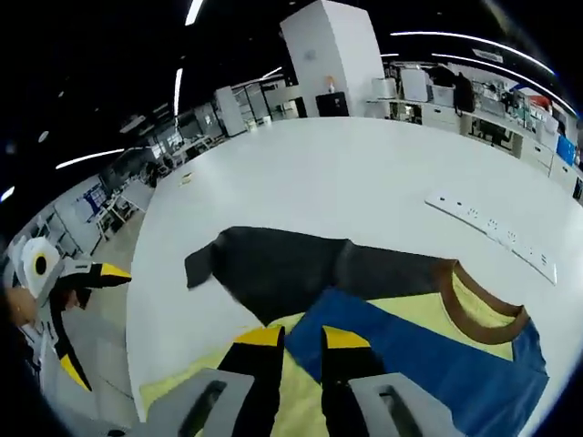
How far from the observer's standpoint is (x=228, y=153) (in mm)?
940

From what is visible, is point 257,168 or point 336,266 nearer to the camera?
point 336,266

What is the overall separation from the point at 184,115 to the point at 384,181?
6366 millimetres

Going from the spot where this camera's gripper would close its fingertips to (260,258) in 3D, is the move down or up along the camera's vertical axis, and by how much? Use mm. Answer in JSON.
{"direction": "up", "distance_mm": 25}

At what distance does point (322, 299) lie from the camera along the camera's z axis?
19.5 cm

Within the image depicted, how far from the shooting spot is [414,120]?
1.76m

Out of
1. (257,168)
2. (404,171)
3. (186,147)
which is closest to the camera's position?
(404,171)

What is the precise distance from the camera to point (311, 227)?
296 mm

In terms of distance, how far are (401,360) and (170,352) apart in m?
0.27

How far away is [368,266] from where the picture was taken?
8.42 inches

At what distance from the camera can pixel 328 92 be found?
213.3cm

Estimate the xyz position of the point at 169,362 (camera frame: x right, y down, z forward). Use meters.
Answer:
(-0.170, 0.167, 0.170)

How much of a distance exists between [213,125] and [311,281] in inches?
246.20

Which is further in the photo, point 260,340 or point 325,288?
point 325,288

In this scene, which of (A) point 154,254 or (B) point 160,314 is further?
(A) point 154,254

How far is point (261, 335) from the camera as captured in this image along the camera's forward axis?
9.0 centimetres

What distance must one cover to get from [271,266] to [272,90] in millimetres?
6676

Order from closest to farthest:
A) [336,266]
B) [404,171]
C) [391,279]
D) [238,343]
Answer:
[238,343] < [391,279] < [336,266] < [404,171]

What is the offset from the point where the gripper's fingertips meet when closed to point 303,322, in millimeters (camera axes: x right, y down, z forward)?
(-6, 31, 52)

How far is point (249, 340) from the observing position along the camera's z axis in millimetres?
85

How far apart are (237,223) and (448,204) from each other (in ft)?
1.28

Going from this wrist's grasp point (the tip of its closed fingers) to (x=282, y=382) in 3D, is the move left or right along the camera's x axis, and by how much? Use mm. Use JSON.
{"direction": "left", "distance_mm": 26}

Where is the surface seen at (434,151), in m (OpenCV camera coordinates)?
(0.385, -0.242, 0.406)

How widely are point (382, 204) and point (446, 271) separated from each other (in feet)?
0.52

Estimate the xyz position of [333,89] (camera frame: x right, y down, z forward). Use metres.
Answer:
(0.468, -1.973, 1.998)

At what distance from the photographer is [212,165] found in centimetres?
84.6

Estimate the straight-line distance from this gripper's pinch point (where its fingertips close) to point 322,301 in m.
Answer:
0.07
